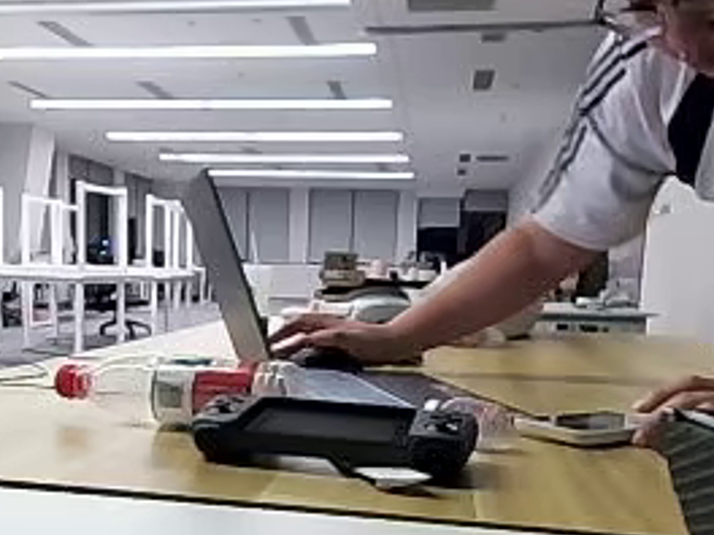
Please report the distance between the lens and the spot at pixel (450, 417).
about 53.1 centimeters

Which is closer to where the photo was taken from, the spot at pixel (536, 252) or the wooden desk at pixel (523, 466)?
the wooden desk at pixel (523, 466)

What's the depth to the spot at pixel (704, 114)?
about 86.7 centimeters

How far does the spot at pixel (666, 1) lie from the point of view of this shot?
about 67.2 centimeters

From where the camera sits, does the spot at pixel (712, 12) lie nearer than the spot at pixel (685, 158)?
yes

